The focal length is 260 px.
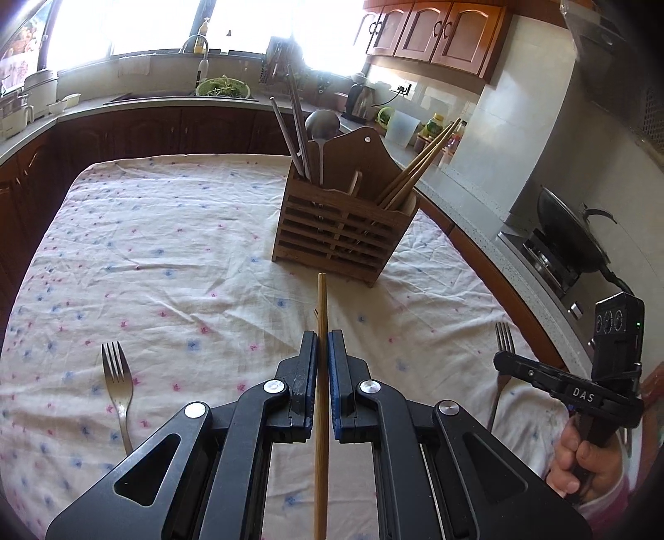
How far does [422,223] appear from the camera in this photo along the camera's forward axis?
0.552 metres

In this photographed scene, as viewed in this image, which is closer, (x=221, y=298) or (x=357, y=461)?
(x=357, y=461)

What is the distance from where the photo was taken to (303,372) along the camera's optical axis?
0.088m

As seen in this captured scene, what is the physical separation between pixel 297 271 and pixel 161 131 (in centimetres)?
110.9

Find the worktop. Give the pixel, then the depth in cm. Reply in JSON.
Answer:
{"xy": [166, 258], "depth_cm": 27.4}

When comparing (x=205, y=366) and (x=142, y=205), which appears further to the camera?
(x=142, y=205)

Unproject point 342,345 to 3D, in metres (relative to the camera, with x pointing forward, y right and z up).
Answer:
(0.106, 0.010, -0.031)

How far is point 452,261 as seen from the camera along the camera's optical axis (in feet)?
1.538

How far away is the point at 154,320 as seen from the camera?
0.702 ft

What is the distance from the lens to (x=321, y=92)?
4.404 ft

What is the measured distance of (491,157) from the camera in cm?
71.8

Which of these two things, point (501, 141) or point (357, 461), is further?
point (501, 141)

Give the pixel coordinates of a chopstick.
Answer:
(320, 316)

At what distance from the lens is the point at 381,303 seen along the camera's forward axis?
1.077 feet

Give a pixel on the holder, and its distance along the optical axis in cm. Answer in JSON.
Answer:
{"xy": [340, 233], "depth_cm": 29.4}

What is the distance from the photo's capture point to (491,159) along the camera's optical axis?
2.365 feet

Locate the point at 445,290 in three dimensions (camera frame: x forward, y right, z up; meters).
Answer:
(0.391, 0.211, -0.030)

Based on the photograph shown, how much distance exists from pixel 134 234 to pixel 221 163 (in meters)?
0.256

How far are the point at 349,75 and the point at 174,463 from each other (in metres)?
2.195

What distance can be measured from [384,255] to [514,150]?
0.783 metres
